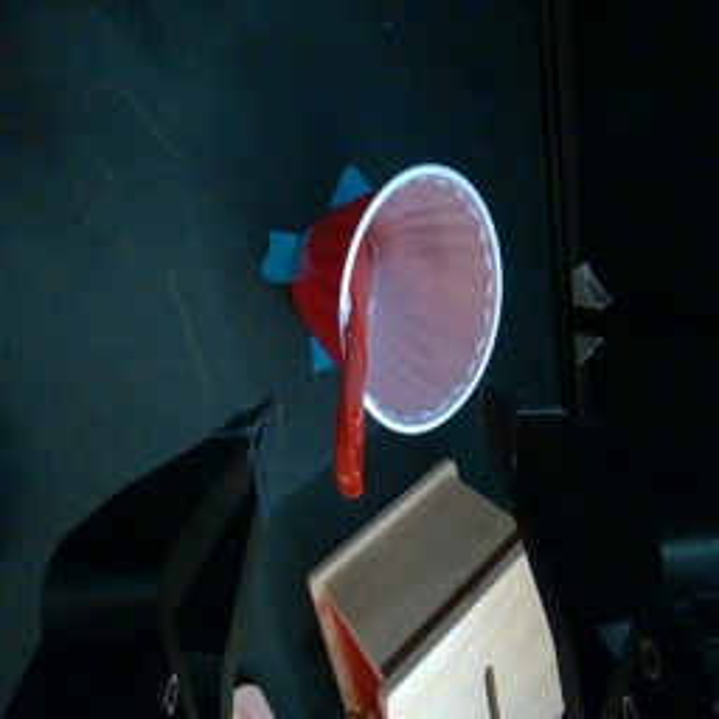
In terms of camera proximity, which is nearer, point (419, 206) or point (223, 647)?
point (223, 647)

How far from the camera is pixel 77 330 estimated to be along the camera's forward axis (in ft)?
0.779

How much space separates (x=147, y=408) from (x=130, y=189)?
3.73 inches

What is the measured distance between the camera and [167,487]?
0.089 m

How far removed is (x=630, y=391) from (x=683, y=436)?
0.052 meters

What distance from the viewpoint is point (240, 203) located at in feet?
0.896

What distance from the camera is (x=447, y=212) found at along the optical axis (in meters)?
0.243

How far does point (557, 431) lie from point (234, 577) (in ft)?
0.274

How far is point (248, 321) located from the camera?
287 millimetres

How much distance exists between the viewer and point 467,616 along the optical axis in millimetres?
276

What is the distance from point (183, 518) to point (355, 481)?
0.231ft

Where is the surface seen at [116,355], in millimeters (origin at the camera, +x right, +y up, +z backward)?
(-140, 1, -249)

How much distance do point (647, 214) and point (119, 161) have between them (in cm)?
40.0

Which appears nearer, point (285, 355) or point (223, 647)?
point (223, 647)

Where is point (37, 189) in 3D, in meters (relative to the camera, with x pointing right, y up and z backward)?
(-0.163, 0.064, -0.220)

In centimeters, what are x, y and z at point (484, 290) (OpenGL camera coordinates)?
(6.9, 2.8, -24.8)

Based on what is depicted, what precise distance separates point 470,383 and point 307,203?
140mm

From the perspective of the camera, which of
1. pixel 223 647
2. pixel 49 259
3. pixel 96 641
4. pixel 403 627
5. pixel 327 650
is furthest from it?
pixel 327 650

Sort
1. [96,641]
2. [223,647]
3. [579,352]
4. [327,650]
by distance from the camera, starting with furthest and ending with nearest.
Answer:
[579,352], [327,650], [223,647], [96,641]

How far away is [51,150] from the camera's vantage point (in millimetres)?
221

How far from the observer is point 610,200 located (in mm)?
395

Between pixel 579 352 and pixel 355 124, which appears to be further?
pixel 579 352

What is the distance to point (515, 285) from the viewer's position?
1.376 feet
